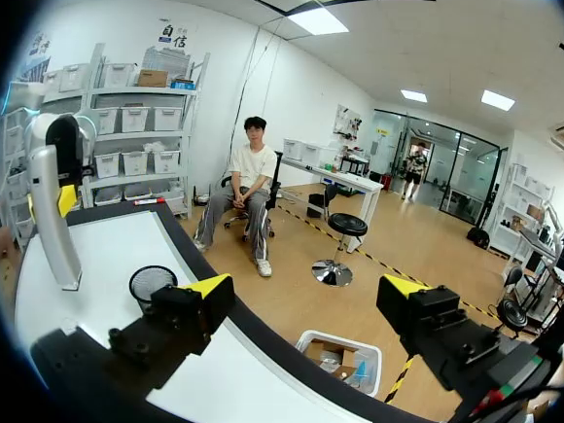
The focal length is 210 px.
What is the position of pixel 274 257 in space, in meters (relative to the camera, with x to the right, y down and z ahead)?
(-0.071, 0.424, 1.876)

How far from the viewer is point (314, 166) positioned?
222.7 cm

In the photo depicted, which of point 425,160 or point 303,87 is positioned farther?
point 425,160

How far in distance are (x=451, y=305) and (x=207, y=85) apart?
2.82 meters

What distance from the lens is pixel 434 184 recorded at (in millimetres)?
4706

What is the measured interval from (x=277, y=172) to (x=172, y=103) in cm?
139.6

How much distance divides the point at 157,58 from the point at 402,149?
19.585 ft

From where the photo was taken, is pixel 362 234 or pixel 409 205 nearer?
pixel 362 234

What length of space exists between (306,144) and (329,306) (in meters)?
1.71

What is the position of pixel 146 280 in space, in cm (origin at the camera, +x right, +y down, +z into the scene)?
(-24.6, 12.4, 29.4)

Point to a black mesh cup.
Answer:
(154,283)

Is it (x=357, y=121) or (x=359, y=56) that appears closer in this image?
(x=359, y=56)

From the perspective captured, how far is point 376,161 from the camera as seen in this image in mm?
5498

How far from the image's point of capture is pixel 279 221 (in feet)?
8.55

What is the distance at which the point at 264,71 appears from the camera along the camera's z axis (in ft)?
8.47

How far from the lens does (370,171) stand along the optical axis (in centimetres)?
531.5

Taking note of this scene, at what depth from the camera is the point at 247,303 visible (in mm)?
1309

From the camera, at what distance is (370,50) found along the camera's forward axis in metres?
2.32
